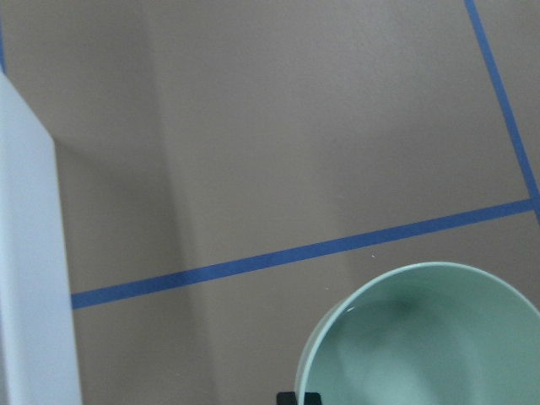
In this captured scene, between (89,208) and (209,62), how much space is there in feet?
0.471

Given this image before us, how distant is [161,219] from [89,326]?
8.4 cm

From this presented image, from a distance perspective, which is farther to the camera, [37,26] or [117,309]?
[37,26]

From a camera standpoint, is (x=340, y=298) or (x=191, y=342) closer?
(x=191, y=342)

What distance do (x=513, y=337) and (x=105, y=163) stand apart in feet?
0.895

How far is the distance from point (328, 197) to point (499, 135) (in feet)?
0.542

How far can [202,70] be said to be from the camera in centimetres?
30.6

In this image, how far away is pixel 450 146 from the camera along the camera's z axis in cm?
32.7

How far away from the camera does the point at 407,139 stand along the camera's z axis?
322mm

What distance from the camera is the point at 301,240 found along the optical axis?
29.3 centimetres

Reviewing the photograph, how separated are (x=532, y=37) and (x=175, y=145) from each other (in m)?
0.342

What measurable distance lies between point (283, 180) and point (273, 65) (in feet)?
0.313

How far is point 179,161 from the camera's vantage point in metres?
0.290

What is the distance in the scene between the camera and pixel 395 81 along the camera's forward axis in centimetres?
33.1

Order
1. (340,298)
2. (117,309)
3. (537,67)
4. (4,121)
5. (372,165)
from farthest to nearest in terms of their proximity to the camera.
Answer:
(537,67) → (372,165) → (340,298) → (117,309) → (4,121)

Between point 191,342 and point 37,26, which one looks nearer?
point 191,342

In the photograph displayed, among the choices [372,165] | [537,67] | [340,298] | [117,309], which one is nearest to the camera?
[117,309]

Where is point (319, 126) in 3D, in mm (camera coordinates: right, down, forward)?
(39, -63, 312)

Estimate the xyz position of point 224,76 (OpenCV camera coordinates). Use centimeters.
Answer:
(-3.6, -10.1, 30.8)

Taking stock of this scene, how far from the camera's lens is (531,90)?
351mm

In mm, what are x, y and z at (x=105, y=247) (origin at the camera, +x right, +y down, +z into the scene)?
(-114, 30, 271)

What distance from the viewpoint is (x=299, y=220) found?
0.295 m

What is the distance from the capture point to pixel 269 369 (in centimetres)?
27.2
